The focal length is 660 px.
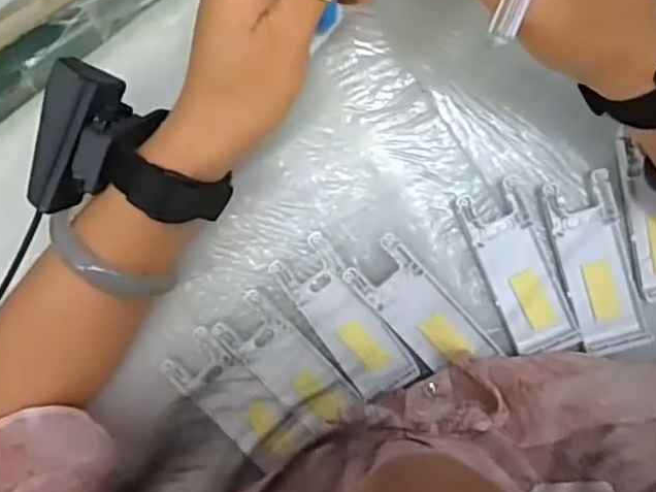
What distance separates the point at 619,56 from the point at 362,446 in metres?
0.221

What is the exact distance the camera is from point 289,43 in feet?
0.933

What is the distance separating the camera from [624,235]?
0.395 meters

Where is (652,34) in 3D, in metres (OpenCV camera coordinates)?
(0.140, -0.091, 0.288)

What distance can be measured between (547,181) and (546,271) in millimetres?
54

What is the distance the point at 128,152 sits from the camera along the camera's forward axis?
0.308 meters

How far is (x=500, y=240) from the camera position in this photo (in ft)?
1.300

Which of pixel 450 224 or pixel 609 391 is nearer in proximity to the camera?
pixel 609 391

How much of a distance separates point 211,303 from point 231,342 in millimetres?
28

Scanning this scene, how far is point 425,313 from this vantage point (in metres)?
0.397

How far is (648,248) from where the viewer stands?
0.394 meters

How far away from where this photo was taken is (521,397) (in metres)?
0.338

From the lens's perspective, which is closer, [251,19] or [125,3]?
[251,19]

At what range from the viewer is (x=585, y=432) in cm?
31.3

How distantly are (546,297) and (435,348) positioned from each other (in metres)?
0.073

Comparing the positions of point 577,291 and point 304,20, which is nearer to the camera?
point 304,20

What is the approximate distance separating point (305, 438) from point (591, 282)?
0.197 m

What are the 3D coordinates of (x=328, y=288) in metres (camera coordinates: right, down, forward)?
(0.000, 0.026, 0.404)

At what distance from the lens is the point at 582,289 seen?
15.65 inches

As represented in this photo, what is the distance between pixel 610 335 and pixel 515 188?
105 mm

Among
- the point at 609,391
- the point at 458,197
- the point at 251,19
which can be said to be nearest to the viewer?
the point at 251,19

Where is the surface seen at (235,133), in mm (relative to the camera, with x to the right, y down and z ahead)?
(-42, -52, 303)

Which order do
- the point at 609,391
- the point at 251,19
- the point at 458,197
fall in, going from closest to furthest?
the point at 251,19 < the point at 609,391 < the point at 458,197
